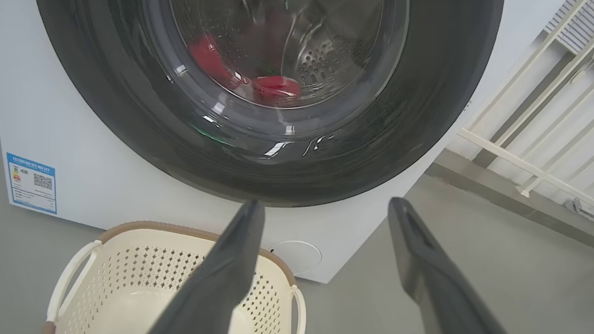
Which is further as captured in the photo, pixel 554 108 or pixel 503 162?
pixel 503 162

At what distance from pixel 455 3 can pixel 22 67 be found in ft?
1.592

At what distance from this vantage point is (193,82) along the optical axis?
1.333 ft

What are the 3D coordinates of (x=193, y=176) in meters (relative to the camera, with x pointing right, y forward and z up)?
(-0.133, 0.418, -0.013)

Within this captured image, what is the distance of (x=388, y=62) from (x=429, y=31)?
6.0 centimetres

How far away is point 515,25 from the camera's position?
0.334 m

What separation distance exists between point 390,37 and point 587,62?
133.2 centimetres

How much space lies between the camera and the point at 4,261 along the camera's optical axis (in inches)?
18.50

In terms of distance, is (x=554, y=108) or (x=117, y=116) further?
(x=554, y=108)

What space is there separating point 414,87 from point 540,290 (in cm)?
110.2

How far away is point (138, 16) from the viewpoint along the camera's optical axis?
335 mm

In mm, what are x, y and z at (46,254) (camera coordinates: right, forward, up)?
(-382, 500, -133)

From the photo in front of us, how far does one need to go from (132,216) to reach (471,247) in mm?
1029

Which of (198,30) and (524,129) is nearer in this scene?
(198,30)

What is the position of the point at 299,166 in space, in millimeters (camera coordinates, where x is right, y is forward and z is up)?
(5, 411, -1)

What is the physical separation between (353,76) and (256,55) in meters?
0.144

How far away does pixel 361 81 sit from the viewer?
398 millimetres

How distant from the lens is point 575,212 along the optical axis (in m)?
1.593

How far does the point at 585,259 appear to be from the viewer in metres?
1.344

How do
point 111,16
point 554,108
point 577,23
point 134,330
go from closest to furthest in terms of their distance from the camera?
point 111,16 → point 134,330 → point 577,23 → point 554,108

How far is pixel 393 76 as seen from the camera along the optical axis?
356mm

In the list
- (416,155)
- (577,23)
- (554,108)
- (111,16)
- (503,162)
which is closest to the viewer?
(111,16)

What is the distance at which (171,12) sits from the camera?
0.385m
